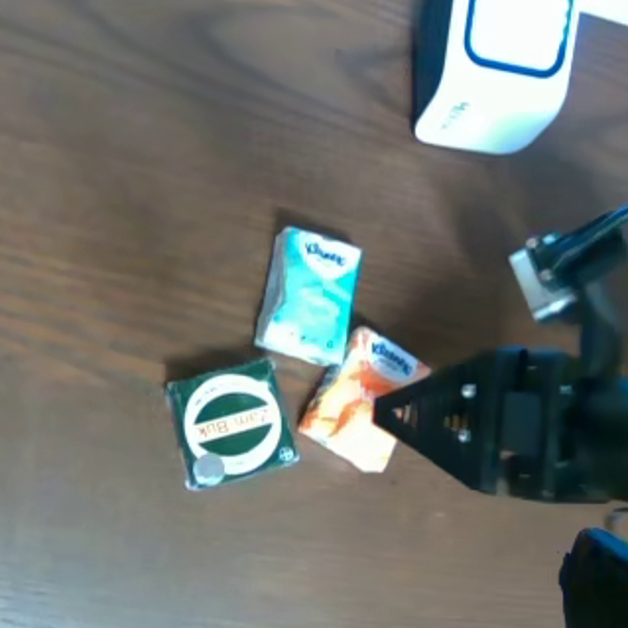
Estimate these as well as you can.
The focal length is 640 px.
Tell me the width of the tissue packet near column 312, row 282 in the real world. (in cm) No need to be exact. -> ~5 cm
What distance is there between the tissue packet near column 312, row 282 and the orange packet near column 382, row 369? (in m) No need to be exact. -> ~0.07 m
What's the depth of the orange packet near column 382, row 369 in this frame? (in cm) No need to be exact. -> ~38 cm
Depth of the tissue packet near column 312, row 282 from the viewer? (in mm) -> ~379 mm
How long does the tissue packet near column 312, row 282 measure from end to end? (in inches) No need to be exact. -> ~3 in
